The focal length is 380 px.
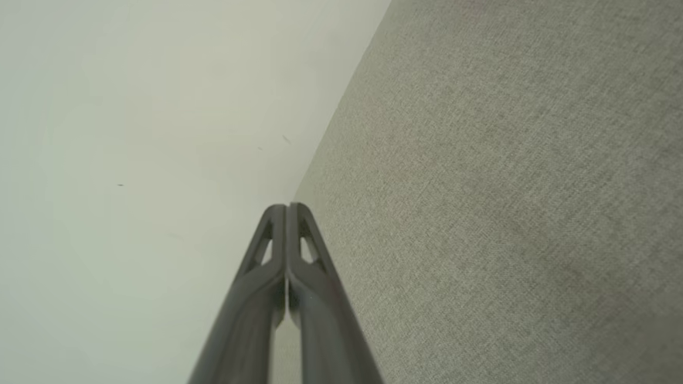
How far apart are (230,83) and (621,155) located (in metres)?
0.522

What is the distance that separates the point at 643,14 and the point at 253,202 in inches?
23.60

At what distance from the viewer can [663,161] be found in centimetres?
15.0

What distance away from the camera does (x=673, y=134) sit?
0.490 feet

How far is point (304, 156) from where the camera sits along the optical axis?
658 millimetres

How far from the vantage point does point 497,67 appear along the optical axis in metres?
0.240

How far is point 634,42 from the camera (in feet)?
0.562

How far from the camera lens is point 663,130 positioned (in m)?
0.153

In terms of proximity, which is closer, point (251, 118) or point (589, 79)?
point (589, 79)

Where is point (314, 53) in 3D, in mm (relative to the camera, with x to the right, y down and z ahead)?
(-41, -213, 575)

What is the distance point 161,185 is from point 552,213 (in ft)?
2.012

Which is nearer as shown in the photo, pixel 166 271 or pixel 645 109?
pixel 645 109

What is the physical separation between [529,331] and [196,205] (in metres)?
0.605

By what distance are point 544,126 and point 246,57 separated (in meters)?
0.467

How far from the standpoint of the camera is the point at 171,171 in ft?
2.061

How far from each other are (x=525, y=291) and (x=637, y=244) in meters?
0.049

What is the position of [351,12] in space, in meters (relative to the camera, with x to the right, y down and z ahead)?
(0.014, -0.265, 0.554)

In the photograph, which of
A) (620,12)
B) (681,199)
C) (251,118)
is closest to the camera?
(681,199)

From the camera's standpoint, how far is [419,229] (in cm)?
25.9

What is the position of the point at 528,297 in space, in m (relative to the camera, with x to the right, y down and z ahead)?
(0.083, 0.047, 0.182)

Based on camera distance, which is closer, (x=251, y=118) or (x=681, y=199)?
(x=681, y=199)

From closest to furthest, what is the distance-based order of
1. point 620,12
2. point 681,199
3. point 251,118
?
1. point 681,199
2. point 620,12
3. point 251,118

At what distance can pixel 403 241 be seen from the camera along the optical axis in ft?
0.885
